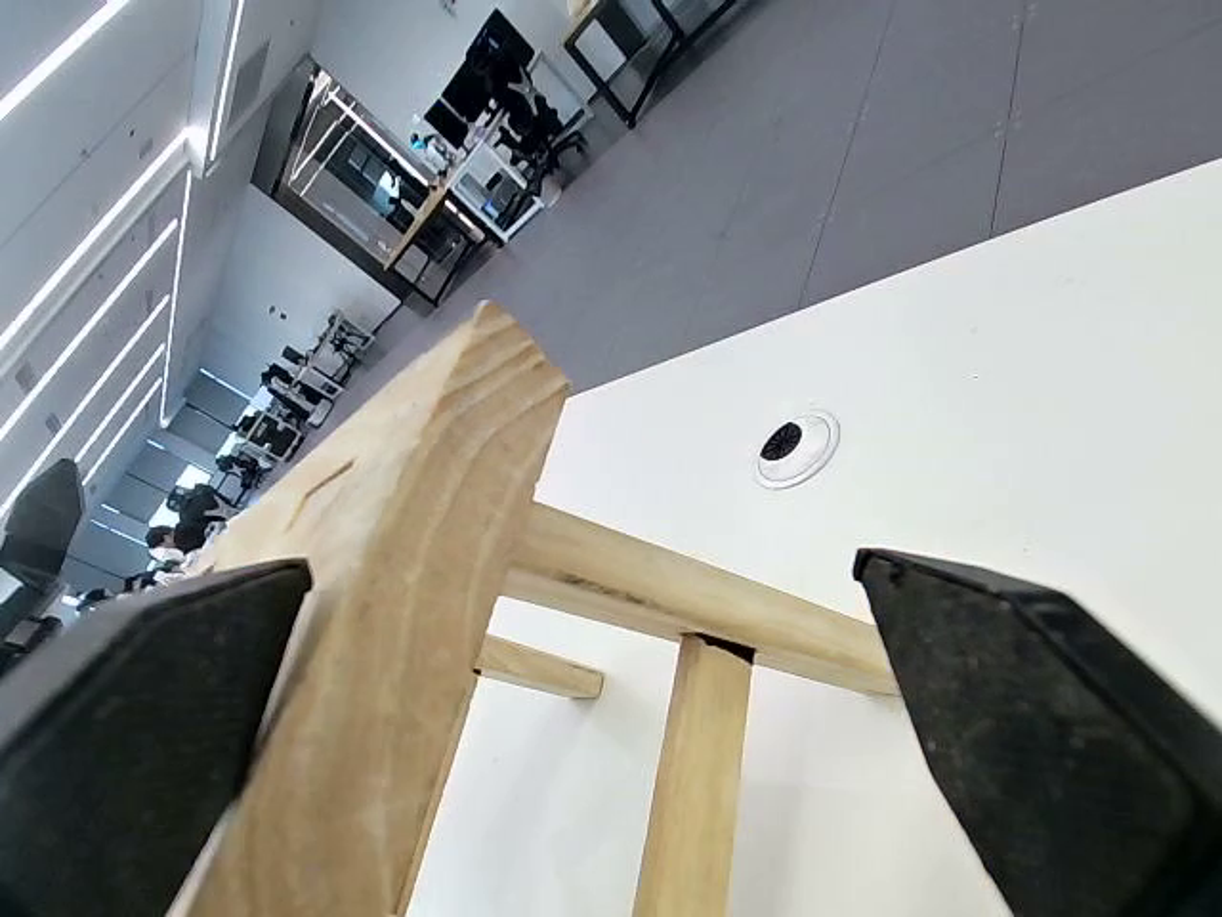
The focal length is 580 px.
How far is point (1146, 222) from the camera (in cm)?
26.9
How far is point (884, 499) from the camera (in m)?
0.30
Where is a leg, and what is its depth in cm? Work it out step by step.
Pixel: (688, 784)
Endpoints: (658, 775), (737, 786)
Size in pixels = √((737 - 658)² + (786 - 775)²) = 80 px
Actual size ≈ 2.3 cm
Distance = focal length · actual size / size in pixels = 580 · 2.3 / 80 = 16.7 cm
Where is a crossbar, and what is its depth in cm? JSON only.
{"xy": [669, 593], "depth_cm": 14.6}
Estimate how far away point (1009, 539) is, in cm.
25.0
